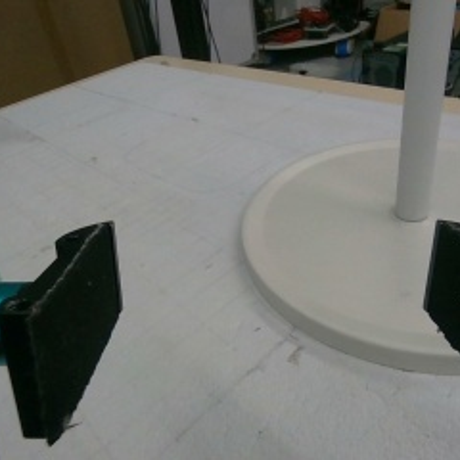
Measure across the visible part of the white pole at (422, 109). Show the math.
Actual size ≈ 1.7 cm
Edge pixels: (403, 108), (439, 111)
Size in pixels = √((439 - 403)² + (111 - 108)²) = 36 px
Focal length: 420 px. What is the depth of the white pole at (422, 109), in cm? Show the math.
Depth = focal length · actual size / size in pixels = 420 · 1.7 / 36 = 19.8 cm
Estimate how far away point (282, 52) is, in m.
2.562
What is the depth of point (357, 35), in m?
2.484
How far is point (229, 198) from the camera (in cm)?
31.8
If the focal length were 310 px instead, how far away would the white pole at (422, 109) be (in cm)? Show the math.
Depth = focal length · actual size / size in pixels = 310 · 1.7 / 36 = 14.6 cm
